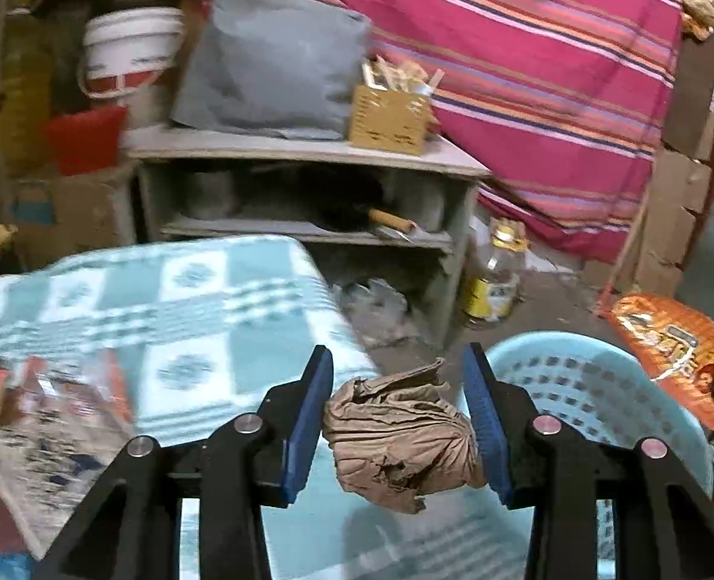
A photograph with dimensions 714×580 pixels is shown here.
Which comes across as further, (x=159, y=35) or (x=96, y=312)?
(x=159, y=35)

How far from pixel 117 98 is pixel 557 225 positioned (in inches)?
59.49

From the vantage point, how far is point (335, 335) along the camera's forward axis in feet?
1.132

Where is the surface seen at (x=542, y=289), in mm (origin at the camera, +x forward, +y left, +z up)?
(1412, -768, -5)

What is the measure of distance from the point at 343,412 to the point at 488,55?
1130mm

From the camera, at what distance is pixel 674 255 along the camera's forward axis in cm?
119.3

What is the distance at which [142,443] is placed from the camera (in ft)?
0.233

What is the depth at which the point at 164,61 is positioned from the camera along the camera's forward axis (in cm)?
74.3

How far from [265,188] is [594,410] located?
920 mm

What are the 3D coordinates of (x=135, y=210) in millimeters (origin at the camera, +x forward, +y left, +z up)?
(723, 509, 169)

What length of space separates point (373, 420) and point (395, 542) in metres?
0.138

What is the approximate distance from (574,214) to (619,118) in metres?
0.422

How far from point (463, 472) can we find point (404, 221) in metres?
0.616

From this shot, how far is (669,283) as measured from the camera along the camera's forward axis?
1227 millimetres

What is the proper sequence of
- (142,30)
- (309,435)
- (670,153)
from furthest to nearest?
1. (670,153)
2. (142,30)
3. (309,435)

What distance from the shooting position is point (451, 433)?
103 mm

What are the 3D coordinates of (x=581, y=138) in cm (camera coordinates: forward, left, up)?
(104.2, -77.1, 52.3)

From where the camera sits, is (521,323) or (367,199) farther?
(521,323)

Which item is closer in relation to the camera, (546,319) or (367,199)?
(367,199)

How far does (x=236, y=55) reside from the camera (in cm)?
66.8

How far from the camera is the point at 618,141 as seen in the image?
1.051 metres

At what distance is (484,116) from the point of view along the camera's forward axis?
0.988m

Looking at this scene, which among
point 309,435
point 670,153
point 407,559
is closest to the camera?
point 309,435
